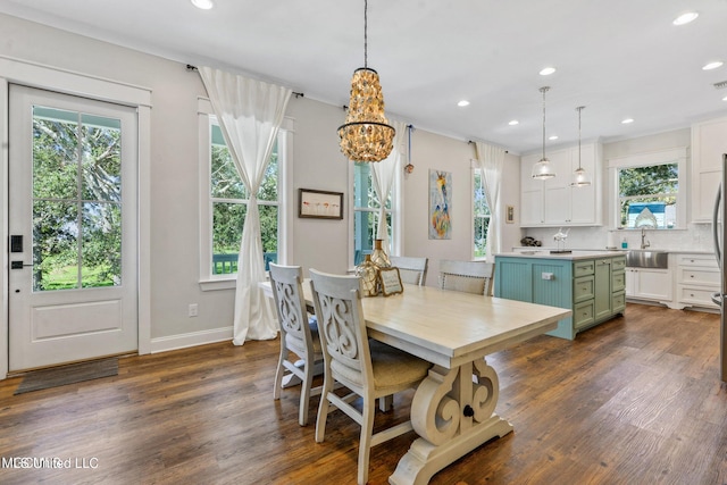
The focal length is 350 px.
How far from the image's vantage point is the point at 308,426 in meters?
2.02

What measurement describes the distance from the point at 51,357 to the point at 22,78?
217 centimetres

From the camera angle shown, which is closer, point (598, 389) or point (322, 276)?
point (322, 276)

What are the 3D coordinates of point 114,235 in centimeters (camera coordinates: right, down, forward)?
(-220, -6, 305)

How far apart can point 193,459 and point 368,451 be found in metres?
0.89

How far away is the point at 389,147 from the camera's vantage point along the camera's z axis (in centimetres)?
218

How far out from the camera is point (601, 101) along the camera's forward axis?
430 centimetres

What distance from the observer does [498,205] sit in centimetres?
645

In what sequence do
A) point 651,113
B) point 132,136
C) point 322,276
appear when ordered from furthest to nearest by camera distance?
point 651,113 > point 132,136 > point 322,276

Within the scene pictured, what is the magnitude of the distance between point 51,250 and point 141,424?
1.76m

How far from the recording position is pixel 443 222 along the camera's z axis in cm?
554

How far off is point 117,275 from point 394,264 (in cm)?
246

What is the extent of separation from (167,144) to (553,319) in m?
3.38

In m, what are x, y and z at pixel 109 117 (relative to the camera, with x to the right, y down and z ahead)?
(-2.21, -1.09, 3.01)

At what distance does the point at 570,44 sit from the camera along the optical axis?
3.00 m

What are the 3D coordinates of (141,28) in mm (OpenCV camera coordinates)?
(-1805, -1736, 2812)

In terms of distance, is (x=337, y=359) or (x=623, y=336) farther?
(x=623, y=336)

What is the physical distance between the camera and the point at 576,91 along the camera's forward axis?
400 cm

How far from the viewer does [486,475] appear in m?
1.62

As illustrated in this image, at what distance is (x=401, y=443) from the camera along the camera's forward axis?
187 centimetres

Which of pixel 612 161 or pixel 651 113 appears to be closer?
pixel 651 113

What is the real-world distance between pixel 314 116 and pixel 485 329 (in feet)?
11.1

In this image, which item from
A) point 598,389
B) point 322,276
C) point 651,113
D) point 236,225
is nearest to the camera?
point 322,276
